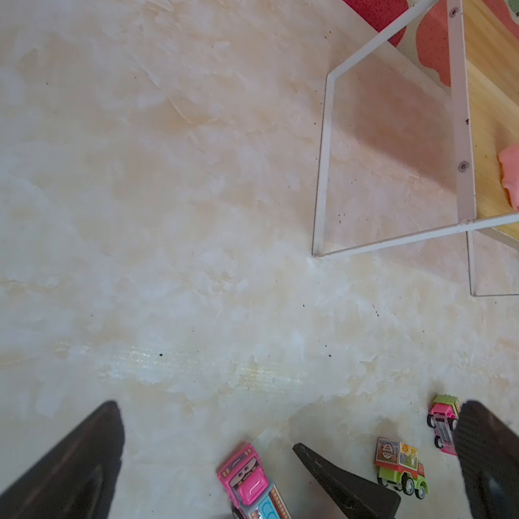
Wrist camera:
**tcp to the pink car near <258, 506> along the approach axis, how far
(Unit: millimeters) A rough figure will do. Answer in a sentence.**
That'd be 73 mm.

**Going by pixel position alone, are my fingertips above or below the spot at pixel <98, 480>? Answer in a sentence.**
The fingertips appear above the spot at pixel <98, 480> in the photo.

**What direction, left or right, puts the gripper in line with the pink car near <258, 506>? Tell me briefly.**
Left, judging by the image.

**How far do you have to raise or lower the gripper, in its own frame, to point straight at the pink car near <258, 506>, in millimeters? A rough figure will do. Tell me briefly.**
Roughly 188 mm down.

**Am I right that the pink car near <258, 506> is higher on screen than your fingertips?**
No.

